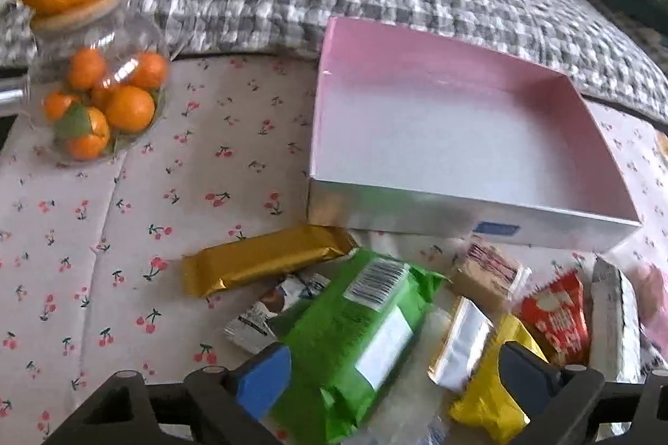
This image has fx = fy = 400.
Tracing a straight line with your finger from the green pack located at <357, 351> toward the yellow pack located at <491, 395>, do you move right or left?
right

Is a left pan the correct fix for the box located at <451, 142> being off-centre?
no

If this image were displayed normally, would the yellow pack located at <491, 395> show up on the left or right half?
right

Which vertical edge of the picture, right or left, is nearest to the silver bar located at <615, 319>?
right

